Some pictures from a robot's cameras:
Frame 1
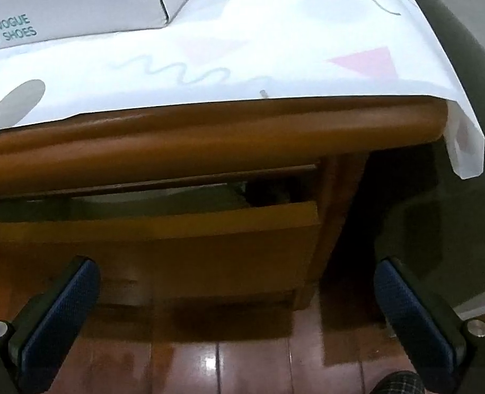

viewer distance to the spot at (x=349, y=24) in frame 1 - 5 inches
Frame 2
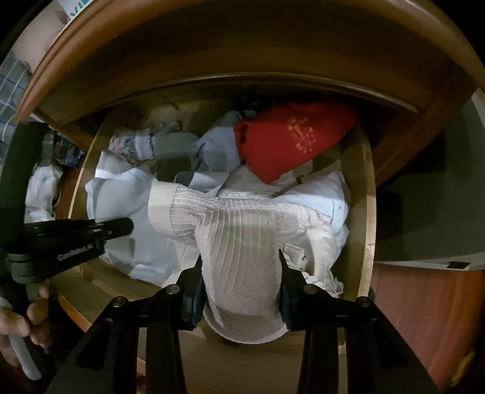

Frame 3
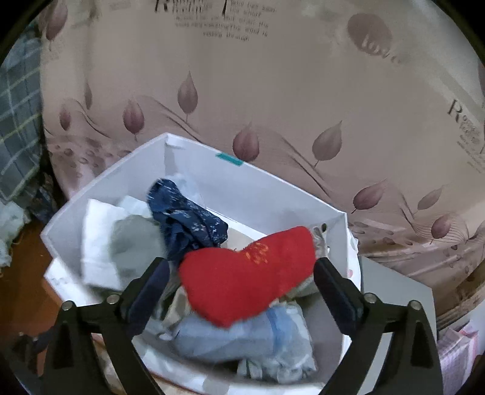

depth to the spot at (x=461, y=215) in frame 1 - 8 inches
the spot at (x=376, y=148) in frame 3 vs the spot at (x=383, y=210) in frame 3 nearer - the spot at (x=376, y=148) in frame 3
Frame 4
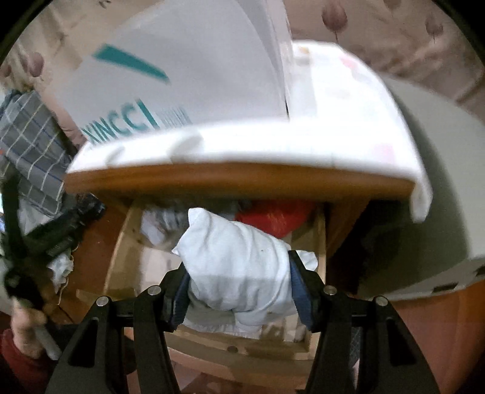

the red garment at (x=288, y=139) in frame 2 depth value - 6 inches
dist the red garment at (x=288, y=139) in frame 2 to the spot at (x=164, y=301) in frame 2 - 6 inches
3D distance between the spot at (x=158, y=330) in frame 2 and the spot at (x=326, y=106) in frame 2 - 8 inches
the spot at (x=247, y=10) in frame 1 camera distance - 5 inches
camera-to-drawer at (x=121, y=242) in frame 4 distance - 12 inches
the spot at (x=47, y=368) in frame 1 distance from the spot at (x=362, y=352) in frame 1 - 20 inches
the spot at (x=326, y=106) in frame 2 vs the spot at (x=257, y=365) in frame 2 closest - the spot at (x=257, y=365) in frame 2
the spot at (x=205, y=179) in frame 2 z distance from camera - 7 inches
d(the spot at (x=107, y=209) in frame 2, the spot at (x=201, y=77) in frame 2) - 6 inches
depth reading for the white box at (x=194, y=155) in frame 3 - 10 inches
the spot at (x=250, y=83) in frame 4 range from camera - 4 inches
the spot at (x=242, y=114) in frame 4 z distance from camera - 5 inches
